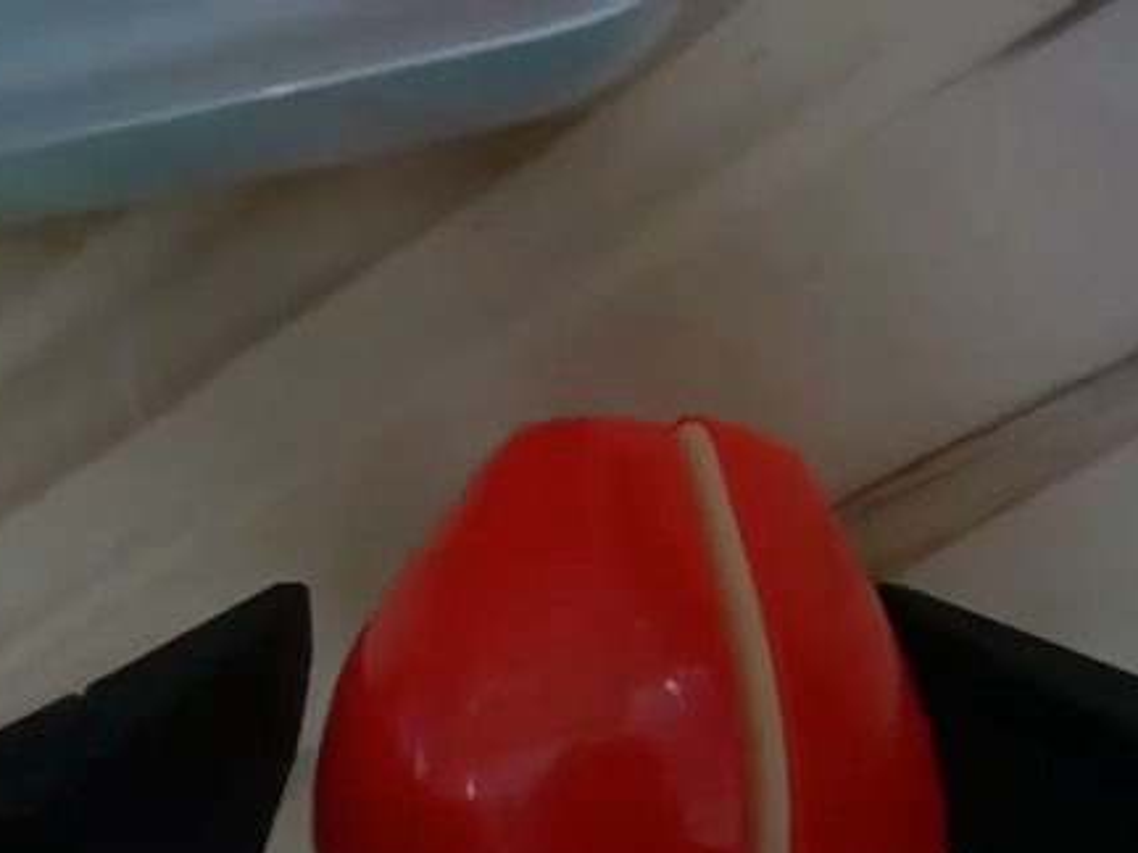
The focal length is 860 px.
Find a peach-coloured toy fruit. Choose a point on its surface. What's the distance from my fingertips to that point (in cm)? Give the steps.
Where the fingertips would meet: pixel (592, 631), depth: about 11.0 cm
Peach-coloured toy fruit: pixel (628, 772), depth: about 7.2 cm
Ahead = object depth - fingertip depth = 7.2 - 11.0 = -3.8 cm
Right of the fingertips: about 0.0 cm
Down from the fingertips: about 0.5 cm
Straight-line distance = sqrt(ahead^2 + right^2 + down^2) = sqrt((-3.8)^2 + 0.0^2 + 0.5^2) = 3.8 cm
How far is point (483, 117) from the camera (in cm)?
10.5
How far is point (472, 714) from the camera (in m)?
0.074
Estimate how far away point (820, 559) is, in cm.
8.3
